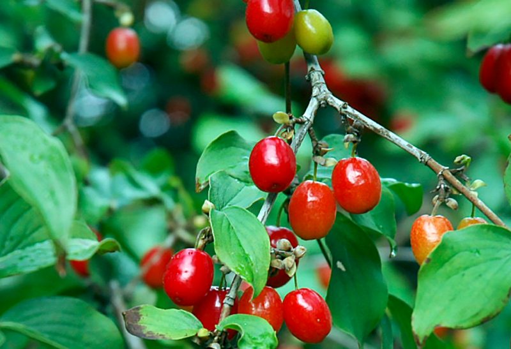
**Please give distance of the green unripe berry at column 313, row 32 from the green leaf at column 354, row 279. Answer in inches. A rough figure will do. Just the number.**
3

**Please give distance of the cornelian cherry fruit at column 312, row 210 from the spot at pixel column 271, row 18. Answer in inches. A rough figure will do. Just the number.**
2

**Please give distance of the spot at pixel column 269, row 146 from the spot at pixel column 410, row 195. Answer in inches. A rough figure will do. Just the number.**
3

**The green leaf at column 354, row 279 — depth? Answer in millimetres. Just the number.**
308

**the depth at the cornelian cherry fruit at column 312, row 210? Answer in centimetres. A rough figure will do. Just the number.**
27

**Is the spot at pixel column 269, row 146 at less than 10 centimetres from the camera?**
no

